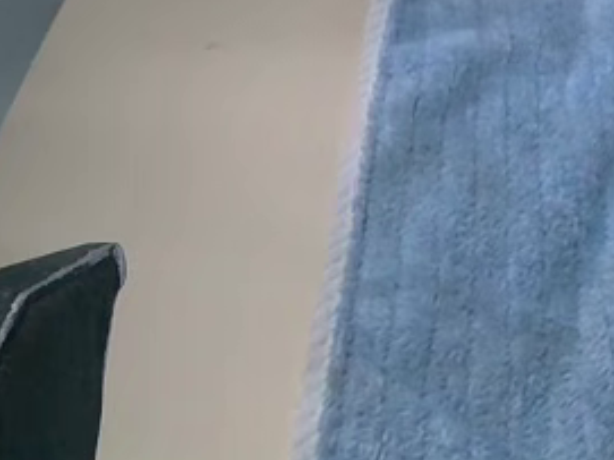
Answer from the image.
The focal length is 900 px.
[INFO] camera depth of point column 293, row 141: 29.7 cm
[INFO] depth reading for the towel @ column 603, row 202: 29.1 cm
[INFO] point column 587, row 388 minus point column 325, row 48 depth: -7.7 cm
